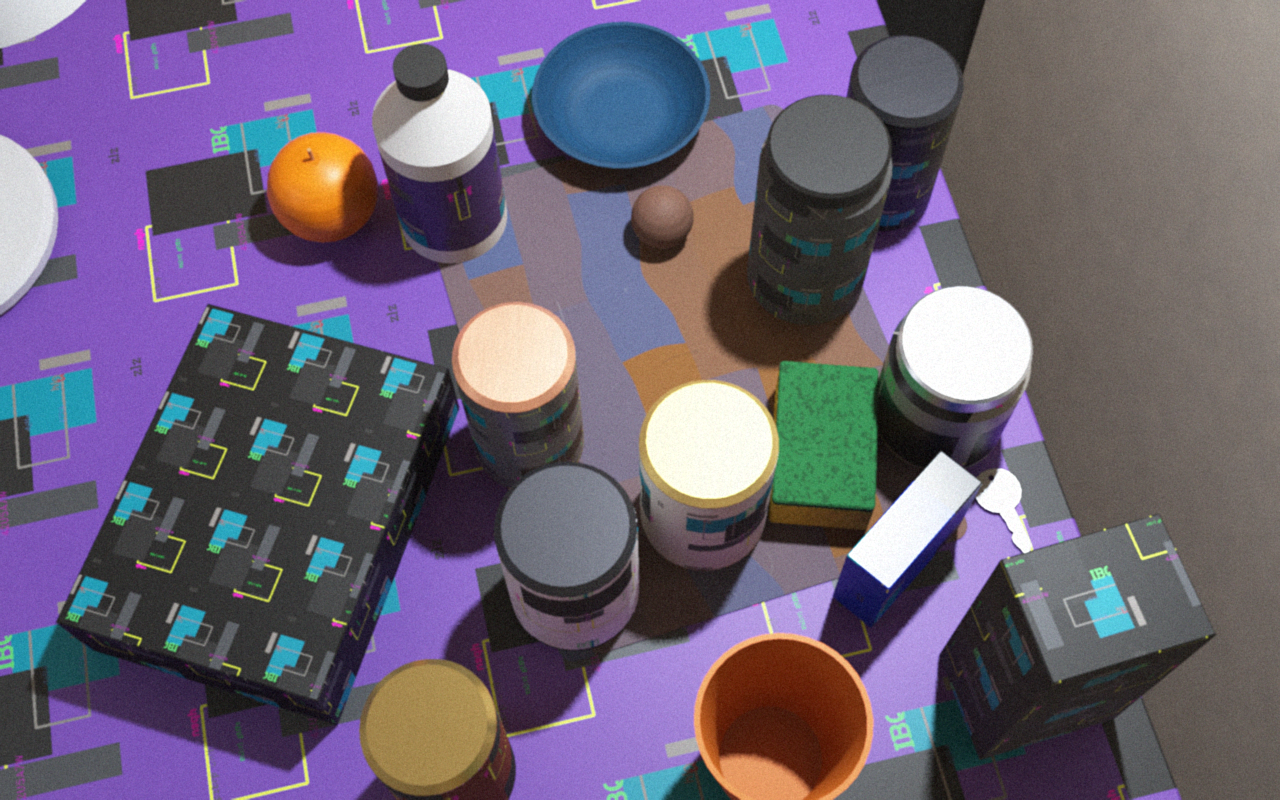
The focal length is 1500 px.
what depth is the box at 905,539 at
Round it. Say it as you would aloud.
eighty-one centimetres
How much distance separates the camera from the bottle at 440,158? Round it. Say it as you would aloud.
eighty-six centimetres
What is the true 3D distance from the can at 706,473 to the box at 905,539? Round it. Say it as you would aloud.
twelve centimetres
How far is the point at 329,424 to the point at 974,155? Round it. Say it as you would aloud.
one hundred fourteen centimetres
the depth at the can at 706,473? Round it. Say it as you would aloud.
seventy-eight centimetres
